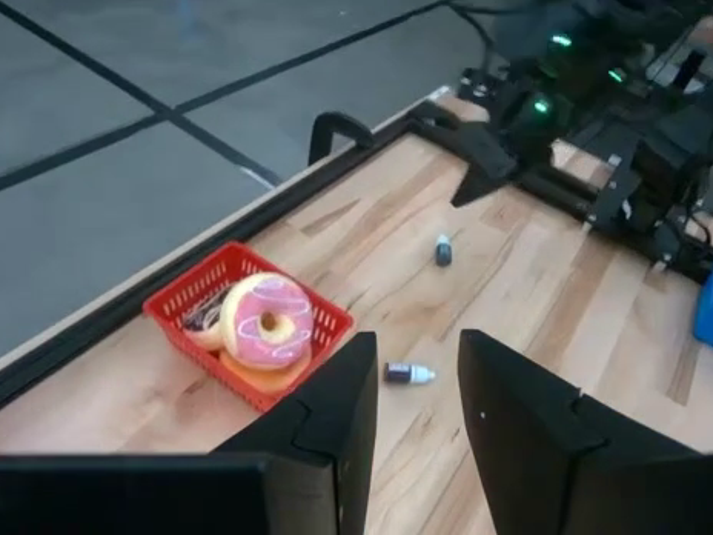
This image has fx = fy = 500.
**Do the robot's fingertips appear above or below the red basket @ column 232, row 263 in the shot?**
below

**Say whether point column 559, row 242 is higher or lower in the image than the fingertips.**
higher

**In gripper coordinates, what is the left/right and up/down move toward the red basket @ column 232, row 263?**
left by 15.6 cm / down by 11.4 cm

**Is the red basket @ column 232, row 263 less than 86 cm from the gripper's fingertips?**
yes

